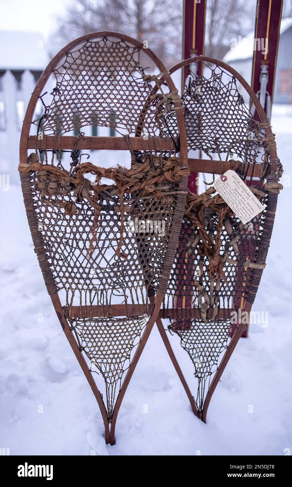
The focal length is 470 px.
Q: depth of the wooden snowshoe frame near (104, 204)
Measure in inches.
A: 40.2 in or so.
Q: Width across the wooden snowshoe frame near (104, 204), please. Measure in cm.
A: Maybe 34.9 cm.
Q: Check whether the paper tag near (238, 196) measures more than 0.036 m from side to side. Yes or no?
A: Yes
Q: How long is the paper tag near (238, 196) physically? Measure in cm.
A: 11.6 cm or so.
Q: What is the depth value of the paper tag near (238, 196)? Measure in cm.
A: The camera is 104.7 cm from the paper tag near (238, 196).
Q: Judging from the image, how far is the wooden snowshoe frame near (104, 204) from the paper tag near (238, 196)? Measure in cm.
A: The distance is about 29.7 cm.
